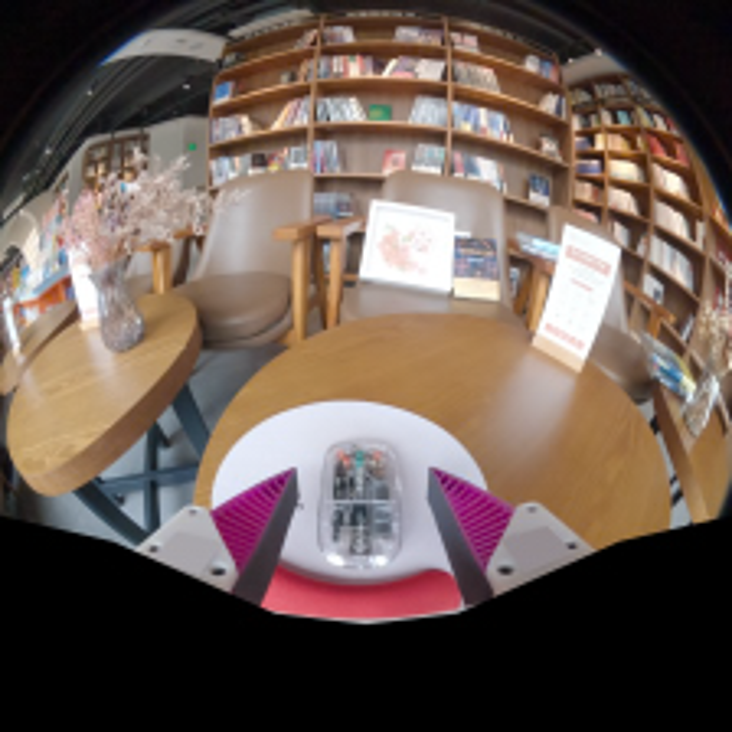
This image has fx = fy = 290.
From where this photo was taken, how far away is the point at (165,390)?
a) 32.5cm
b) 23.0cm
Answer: a) 32.5cm
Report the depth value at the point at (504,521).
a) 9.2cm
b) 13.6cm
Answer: a) 9.2cm
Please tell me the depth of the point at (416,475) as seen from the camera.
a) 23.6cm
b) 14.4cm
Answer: a) 23.6cm
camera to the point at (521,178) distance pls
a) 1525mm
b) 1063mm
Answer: a) 1525mm
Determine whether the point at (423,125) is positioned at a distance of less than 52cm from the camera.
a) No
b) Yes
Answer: a) No
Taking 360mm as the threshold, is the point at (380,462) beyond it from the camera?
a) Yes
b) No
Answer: b) No
